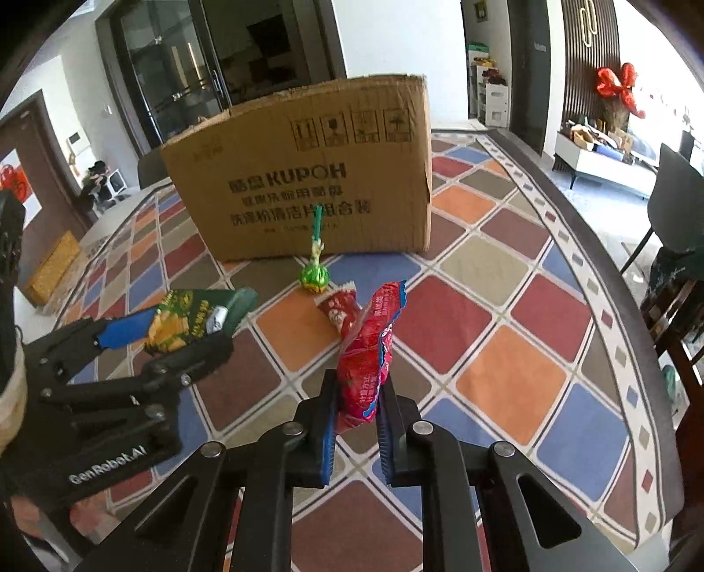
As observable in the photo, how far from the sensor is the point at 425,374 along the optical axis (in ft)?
0.572

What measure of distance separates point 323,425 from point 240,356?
15.3 centimetres

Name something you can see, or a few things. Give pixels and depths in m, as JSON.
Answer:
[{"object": "small red wrapped snack", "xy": [339, 308], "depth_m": 0.197}, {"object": "cardboard box", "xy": [308, 176], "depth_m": 0.190}, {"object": "red snack packet", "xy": [370, 352], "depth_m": 0.093}, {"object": "green lollipop", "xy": [313, 275], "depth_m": 0.220}]

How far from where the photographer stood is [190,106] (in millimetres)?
1210

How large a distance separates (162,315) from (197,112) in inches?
76.17

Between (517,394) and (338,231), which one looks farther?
(338,231)

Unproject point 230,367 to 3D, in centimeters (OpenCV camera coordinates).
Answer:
(-10.2, 5.2, 20.0)

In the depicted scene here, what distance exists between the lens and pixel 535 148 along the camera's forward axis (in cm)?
209.1

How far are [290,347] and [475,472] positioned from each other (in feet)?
0.550

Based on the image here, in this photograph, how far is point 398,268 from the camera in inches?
9.37

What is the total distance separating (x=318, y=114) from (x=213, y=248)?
0.618 ft

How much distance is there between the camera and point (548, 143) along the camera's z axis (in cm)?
174.3

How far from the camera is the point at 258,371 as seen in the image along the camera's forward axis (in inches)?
7.66

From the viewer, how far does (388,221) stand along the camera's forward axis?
8.54 inches

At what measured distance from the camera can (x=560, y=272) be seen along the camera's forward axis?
8.12 inches

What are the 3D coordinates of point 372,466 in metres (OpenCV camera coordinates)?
(0.010, 0.098, 0.142)

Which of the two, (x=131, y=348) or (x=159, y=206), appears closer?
(x=131, y=348)

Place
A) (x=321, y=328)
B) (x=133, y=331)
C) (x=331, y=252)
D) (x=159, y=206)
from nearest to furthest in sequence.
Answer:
(x=133, y=331)
(x=321, y=328)
(x=331, y=252)
(x=159, y=206)
